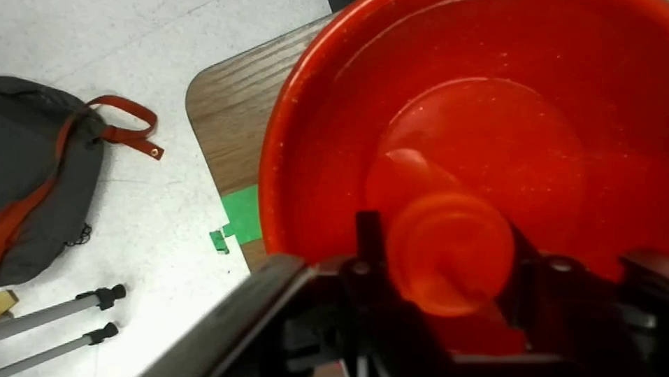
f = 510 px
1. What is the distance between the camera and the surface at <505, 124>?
205 millimeters
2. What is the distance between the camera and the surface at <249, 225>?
242 millimeters
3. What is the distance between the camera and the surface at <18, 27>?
996 millimeters
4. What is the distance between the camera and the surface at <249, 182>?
240 millimeters
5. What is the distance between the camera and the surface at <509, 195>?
209 millimeters
